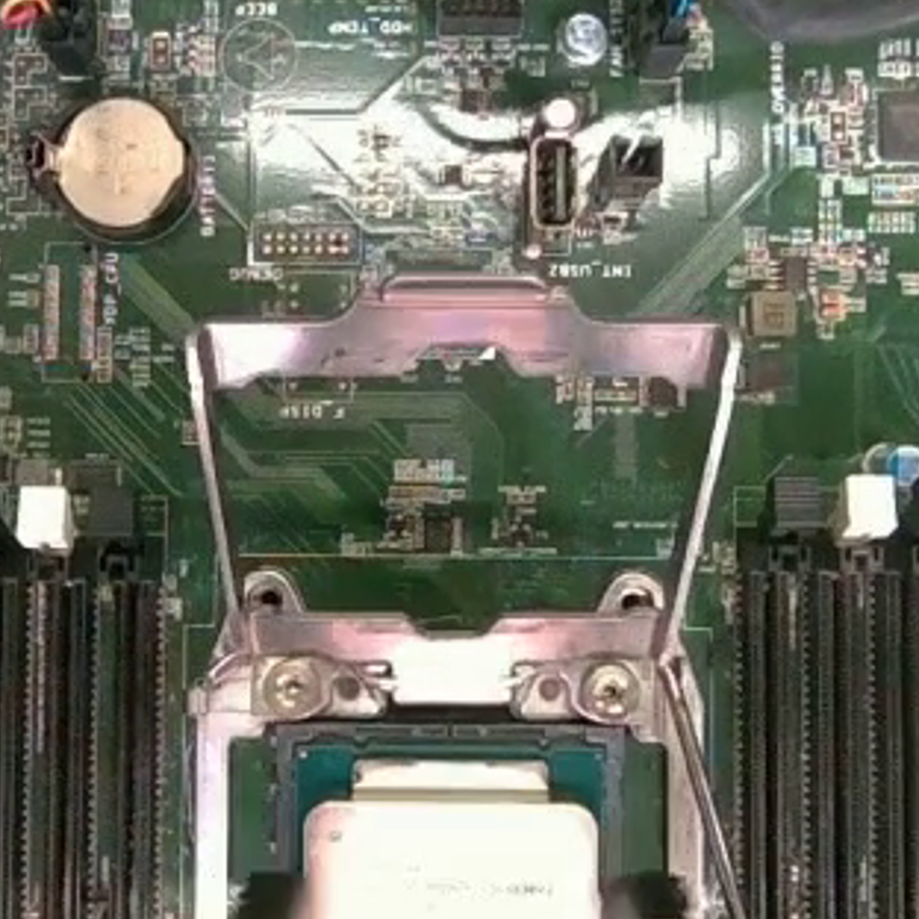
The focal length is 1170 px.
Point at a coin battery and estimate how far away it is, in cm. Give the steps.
Position in the image: (119, 163)
Opposite edges: (66, 113), (176, 223)
Apparent span = √((176 − 66)² + (223 − 113)²) = 156 px
True span ≈ 2.4 cm
Depth = focal length × true span / apparent span = 1170 × 2.4 / 156 = 18.0 cm
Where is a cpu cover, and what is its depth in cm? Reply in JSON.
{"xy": [410, 337], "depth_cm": 17.9}
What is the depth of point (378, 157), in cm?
18.2
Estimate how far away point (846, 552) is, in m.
0.171
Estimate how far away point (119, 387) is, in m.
0.180
